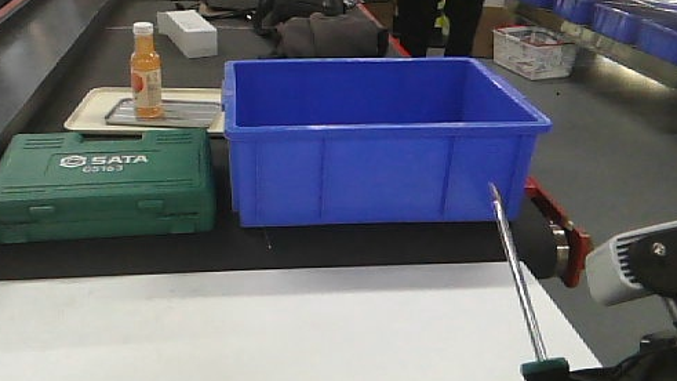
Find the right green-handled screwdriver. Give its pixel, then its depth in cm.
(537, 369), 36.9 cm
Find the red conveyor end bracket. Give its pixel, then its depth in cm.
(577, 239), 106.2 cm
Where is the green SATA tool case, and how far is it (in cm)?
(48, 185), 103.9 cm
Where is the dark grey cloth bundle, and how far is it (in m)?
(323, 33), 1.706 m
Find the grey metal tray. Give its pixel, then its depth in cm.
(197, 113), 148.9 cm
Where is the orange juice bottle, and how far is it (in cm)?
(146, 75), 141.0 cm
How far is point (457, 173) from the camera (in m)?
1.01
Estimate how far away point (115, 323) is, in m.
0.92
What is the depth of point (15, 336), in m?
0.90
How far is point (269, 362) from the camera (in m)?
0.85
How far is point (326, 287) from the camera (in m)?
0.99
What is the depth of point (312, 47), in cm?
167.0
